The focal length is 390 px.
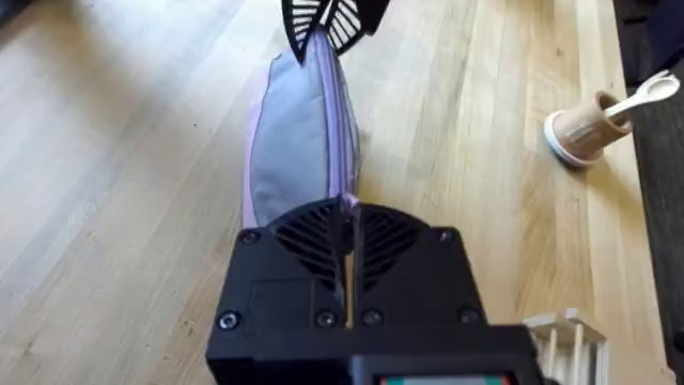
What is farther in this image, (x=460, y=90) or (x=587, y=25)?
(x=587, y=25)

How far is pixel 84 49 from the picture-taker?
350 mm

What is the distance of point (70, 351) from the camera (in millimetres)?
251

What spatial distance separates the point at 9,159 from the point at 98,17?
0.162m

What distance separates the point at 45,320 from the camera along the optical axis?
10.01 inches

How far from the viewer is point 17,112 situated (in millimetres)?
308

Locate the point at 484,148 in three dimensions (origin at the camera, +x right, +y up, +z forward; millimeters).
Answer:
(161, 46, 455)

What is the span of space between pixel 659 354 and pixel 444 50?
1.369 feet

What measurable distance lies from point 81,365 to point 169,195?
0.129m

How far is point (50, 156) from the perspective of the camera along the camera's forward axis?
301mm

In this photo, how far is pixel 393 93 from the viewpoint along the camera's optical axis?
44.9 centimetres

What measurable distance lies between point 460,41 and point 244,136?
0.340 metres

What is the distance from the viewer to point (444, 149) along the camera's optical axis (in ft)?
1.424

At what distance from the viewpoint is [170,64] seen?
37.2cm

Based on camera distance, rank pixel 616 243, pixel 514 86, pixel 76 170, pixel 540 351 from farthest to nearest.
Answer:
pixel 514 86
pixel 616 243
pixel 540 351
pixel 76 170

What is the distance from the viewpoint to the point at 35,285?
26.1 cm

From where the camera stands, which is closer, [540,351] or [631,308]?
[540,351]

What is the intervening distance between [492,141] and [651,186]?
1720mm

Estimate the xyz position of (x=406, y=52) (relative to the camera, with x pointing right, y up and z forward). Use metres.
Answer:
(0.075, 0.168, 0.488)

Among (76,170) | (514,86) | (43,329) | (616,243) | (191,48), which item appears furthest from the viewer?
(514,86)

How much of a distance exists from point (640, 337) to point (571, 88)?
340mm

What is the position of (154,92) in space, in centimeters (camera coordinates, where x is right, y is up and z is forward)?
(-17.3, 8.6, 35.3)

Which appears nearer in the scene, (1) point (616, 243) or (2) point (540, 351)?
(2) point (540, 351)
